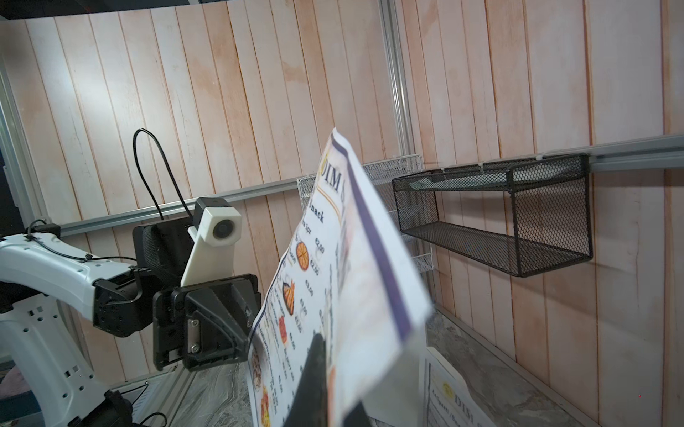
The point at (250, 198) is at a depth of sixty-nine centimetres.
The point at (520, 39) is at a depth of thirty-nine centimetres.
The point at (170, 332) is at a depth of twenty-two centimetres.
